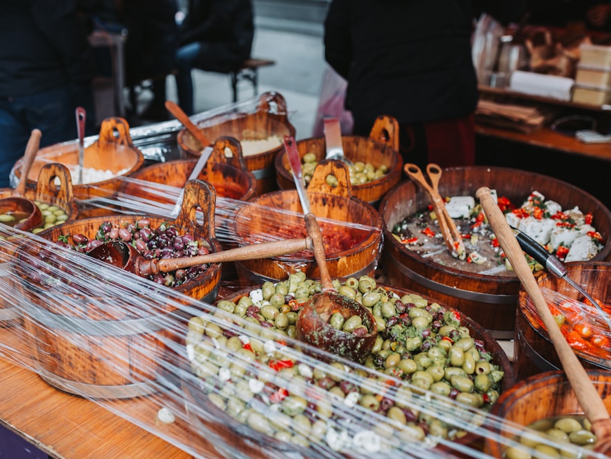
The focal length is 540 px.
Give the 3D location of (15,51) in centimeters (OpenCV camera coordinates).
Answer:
(-211, -129, 393)

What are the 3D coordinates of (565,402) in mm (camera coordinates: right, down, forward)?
(647, 430, 1354)

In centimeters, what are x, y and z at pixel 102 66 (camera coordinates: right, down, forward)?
(-237, -190, 630)

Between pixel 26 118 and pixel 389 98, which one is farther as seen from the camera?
pixel 26 118

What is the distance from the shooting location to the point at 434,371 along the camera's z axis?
1.47m

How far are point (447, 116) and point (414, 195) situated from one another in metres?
1.03

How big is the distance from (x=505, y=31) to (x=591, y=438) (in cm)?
492

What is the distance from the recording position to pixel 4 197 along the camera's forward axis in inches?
89.8

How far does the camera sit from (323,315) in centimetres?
154

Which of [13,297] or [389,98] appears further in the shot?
[389,98]

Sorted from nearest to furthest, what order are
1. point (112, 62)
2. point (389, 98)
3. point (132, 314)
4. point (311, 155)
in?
point (132, 314), point (311, 155), point (389, 98), point (112, 62)

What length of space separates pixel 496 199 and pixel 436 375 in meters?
1.38

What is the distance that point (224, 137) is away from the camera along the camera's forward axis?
2.53 metres

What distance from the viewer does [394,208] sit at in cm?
247

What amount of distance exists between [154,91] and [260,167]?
5.74m

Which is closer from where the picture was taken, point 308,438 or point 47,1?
point 308,438

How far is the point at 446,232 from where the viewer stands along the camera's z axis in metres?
2.29

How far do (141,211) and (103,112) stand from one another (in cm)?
492

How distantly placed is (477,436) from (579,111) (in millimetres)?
4654

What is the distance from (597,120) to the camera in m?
4.95

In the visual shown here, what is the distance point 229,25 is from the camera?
23.9ft

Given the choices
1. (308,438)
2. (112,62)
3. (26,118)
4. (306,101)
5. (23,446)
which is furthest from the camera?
(306,101)

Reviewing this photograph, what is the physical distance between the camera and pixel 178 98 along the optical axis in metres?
7.51
